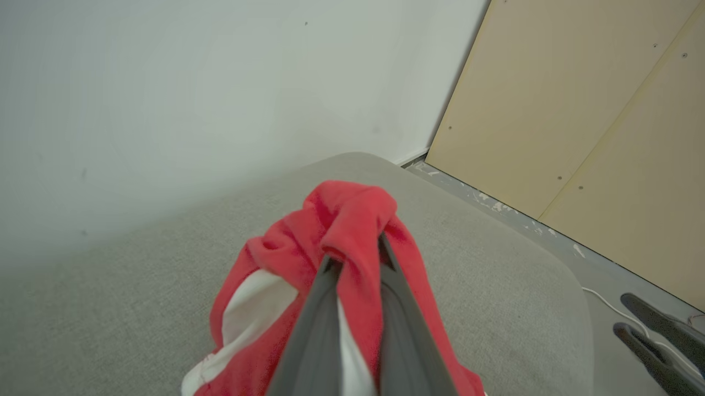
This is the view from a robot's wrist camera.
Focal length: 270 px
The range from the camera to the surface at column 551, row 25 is thirty-six inches.
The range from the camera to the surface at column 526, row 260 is sixteen inches.
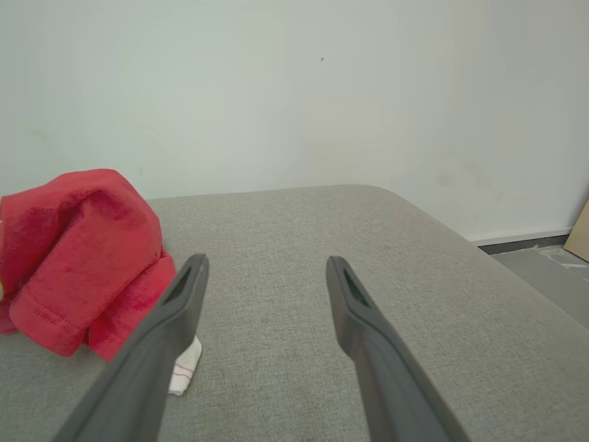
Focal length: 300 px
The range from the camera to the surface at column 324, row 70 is twenty-five inches.
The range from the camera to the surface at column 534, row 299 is eleven inches.
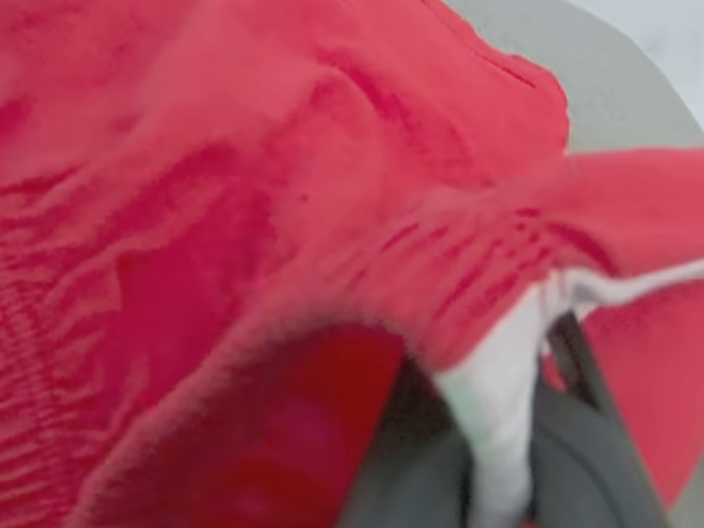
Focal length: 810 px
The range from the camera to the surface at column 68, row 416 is seven inches.
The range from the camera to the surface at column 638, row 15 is thirty-five inches.
